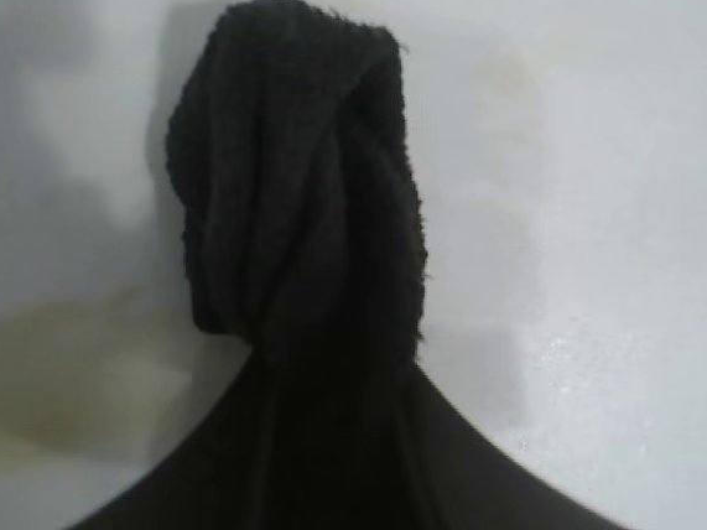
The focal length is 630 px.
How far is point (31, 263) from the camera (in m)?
0.12
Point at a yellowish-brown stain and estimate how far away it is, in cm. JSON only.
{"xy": [56, 380], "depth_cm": 12.3}
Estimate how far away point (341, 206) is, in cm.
10.3
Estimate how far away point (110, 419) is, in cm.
12.4
